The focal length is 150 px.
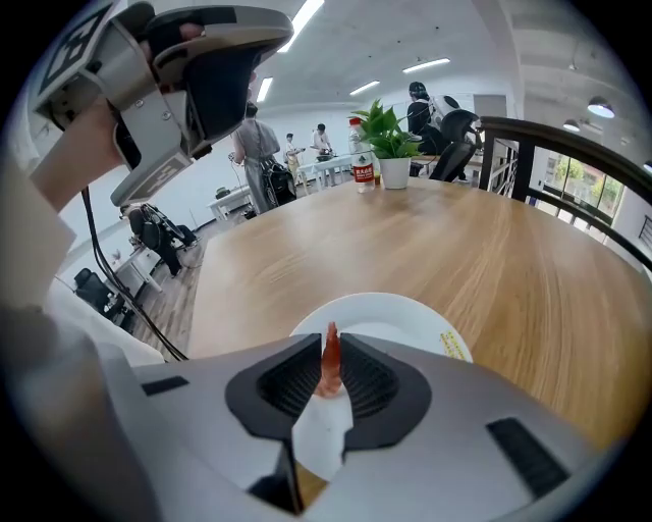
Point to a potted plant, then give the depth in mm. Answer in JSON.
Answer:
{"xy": [386, 132], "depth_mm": 371}

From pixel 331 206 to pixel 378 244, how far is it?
242mm

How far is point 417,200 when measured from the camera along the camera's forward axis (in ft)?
1.20

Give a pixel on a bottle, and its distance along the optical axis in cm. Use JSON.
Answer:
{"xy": [359, 156], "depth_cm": 40.8}

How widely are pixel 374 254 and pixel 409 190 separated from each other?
0.36 meters

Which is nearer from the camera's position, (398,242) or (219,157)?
(398,242)

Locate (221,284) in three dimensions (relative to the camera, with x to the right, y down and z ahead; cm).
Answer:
(-19.7, 4.6, 24.6)

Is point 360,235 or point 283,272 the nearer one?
point 283,272

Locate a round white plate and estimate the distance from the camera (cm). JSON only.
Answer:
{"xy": [402, 319], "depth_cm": 13.2}

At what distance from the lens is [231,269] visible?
0.917ft

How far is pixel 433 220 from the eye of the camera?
0.27 metres

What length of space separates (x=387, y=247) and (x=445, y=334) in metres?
0.15

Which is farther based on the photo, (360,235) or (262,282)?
(360,235)

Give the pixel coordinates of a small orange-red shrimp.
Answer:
(328, 360)

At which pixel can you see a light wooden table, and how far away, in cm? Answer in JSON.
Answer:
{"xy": [458, 240], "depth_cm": 21.0}

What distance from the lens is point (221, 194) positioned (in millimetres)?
2243

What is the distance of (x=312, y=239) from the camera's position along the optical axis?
0.998ft

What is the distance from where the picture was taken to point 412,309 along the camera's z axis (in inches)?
5.18

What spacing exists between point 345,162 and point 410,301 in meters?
3.58

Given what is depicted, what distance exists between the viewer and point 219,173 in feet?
12.82

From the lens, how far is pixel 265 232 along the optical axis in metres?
0.39

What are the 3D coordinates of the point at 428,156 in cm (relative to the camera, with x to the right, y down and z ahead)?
(101.5, -106.4, 125.6)
